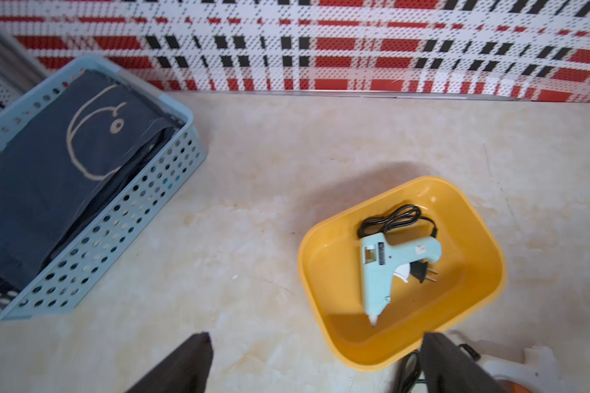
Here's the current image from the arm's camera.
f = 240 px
420 millimetres forward along the gripper axis — would that still leave it short of the dark cloth at (47, 187)? Write 1 for yes and 0 for no.
=> 0
On which side, left or right, of the fingers is the dark cloth at (47, 187)?
=> left
